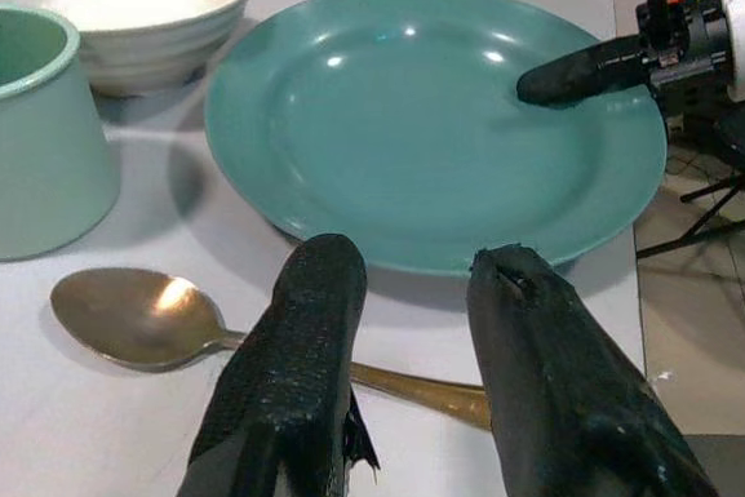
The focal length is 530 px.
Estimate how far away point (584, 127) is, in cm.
28.8
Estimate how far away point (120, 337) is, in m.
0.201
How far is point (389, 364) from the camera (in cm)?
20.7
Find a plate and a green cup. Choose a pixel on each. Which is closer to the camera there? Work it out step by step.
Plate: pixel (366, 119), depth: about 30.7 cm
Green cup: pixel (36, 174), depth: about 20.8 cm
Depths: 20.8 < 30.7
Closer to the camera: green cup
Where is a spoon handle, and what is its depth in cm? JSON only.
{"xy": [461, 400], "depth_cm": 19.5}
